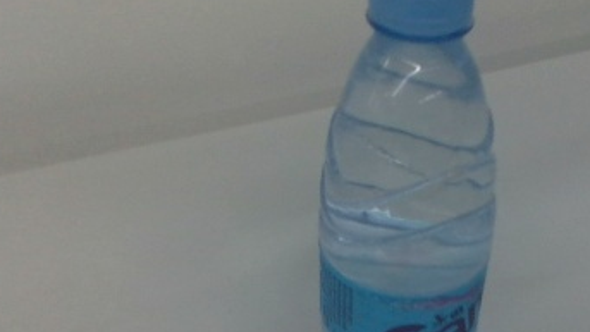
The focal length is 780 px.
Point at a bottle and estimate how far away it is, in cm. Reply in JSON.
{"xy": [408, 169], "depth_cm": 25.9}
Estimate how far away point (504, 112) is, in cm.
48.7
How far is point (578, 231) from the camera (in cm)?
40.5
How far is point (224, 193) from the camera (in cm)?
41.6
